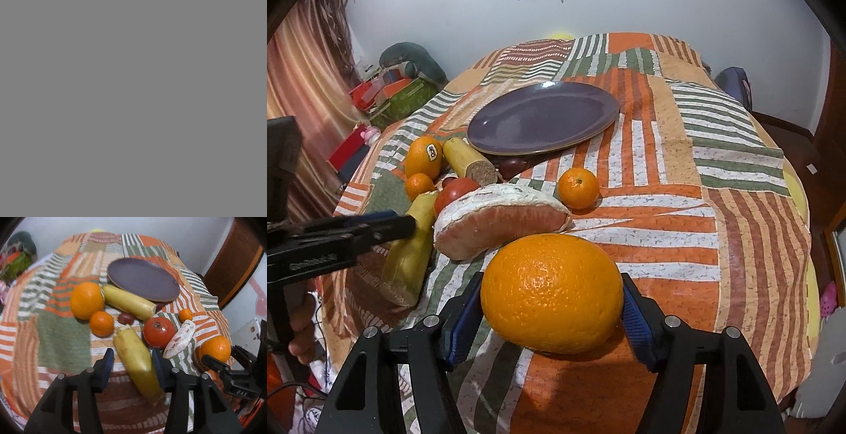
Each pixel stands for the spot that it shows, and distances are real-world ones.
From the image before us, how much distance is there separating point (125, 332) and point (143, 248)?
0.461 meters

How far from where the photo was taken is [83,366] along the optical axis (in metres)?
0.118

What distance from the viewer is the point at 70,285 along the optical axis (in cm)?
19.0

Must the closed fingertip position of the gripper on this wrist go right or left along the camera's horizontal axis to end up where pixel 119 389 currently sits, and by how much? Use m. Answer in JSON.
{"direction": "left", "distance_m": 0.018}

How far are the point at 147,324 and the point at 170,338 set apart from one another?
0.038 metres

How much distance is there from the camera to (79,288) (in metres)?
0.138

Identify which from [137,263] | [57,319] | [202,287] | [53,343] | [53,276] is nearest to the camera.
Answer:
[53,343]

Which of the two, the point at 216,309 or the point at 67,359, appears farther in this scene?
the point at 216,309

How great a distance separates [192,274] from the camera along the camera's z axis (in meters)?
0.361

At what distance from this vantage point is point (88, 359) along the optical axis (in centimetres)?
12.7

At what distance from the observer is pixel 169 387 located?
0.063 m

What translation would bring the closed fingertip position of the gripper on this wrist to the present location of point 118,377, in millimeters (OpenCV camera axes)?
(-20, 34, -10)

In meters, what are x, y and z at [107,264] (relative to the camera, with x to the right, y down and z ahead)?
(-0.081, -0.179, 0.261)

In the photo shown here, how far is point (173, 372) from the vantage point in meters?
0.072

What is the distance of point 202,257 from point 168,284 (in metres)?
1.977

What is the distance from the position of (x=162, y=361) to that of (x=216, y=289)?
7.161ft

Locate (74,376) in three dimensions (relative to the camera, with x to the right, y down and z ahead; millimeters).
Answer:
(-50, 43, 67)

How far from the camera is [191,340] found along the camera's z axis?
17.9 centimetres

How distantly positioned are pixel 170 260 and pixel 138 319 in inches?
15.44

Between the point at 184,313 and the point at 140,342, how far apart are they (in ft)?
0.436

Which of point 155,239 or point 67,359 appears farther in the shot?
point 155,239

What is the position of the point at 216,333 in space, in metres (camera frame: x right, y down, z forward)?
(0.223, 0.024, 0.211)

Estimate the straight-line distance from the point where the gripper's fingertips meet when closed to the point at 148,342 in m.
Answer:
0.026

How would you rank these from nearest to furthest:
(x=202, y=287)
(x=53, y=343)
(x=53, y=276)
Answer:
1. (x=53, y=343)
2. (x=53, y=276)
3. (x=202, y=287)

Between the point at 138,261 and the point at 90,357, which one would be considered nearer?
the point at 90,357

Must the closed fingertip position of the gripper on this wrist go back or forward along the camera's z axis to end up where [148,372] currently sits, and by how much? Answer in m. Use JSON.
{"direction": "back", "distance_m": 0.025}

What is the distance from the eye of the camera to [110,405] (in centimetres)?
8.7
